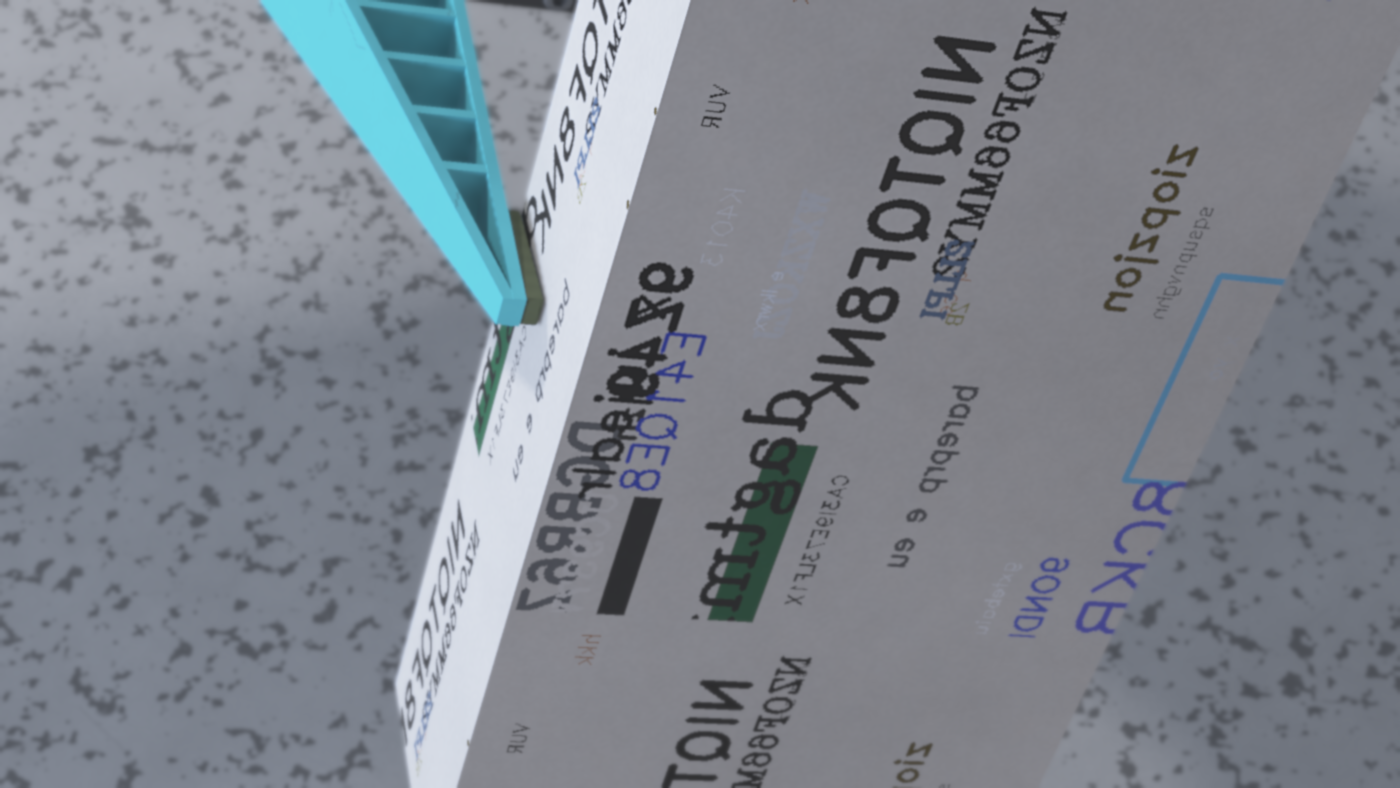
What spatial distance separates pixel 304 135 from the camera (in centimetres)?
64.4

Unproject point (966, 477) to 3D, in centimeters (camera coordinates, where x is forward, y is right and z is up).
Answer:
(33.8, 3.4, -1.1)

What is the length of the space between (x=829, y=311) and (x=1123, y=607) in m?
0.07

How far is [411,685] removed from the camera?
388 millimetres

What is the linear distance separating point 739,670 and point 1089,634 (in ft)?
0.16

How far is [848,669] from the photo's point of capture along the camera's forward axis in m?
0.36

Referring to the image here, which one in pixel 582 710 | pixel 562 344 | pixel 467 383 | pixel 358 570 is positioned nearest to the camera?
pixel 562 344

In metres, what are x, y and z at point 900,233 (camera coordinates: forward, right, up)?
(0.310, 0.023, 0.019)

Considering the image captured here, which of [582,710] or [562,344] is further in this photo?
[582,710]

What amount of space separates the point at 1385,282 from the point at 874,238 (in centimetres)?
33.1

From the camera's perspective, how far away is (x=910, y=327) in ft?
1.05

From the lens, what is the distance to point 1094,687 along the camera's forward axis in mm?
534

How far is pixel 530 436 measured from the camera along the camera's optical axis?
0.33 m

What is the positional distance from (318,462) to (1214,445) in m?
0.19

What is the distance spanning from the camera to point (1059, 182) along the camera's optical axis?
1.016 ft

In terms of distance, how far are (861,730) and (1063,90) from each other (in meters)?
0.10

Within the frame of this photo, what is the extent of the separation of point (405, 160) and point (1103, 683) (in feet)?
0.78

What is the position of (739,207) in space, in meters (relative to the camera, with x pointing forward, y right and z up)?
(0.303, 0.004, 0.021)

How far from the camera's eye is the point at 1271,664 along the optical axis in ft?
1.76

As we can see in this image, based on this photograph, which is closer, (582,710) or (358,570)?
(582,710)

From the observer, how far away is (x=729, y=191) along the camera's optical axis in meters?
0.30

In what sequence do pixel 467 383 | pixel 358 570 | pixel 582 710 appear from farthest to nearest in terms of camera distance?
pixel 467 383 > pixel 358 570 > pixel 582 710
